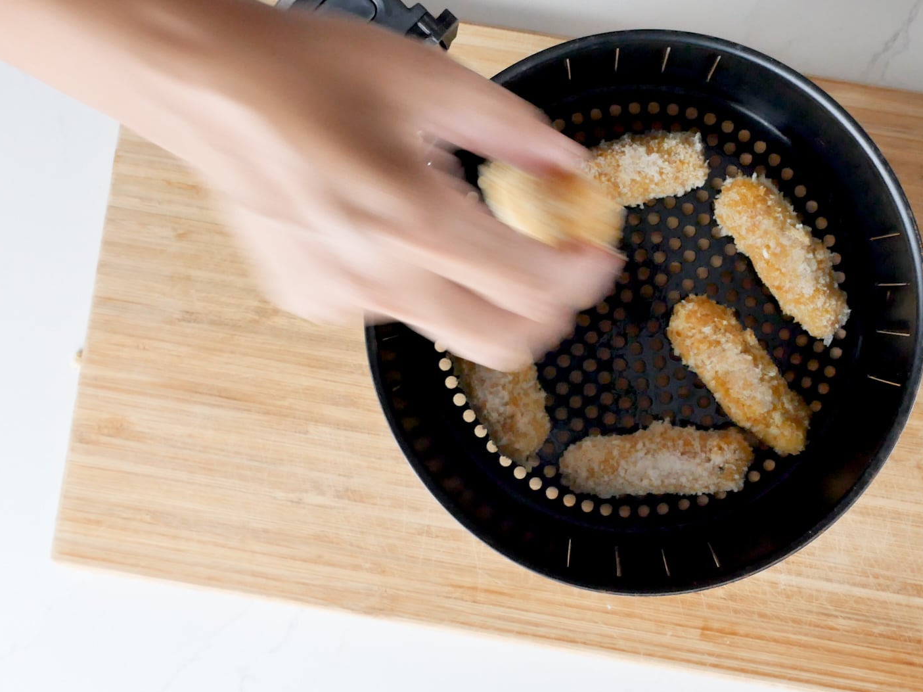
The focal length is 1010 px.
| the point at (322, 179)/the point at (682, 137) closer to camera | the point at (322, 179) |
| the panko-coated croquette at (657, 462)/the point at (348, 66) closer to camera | the point at (348, 66) |
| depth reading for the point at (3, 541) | 45 centimeters |
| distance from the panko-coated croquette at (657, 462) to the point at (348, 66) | 20 centimeters |
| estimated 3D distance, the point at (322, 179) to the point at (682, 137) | 20 centimeters |
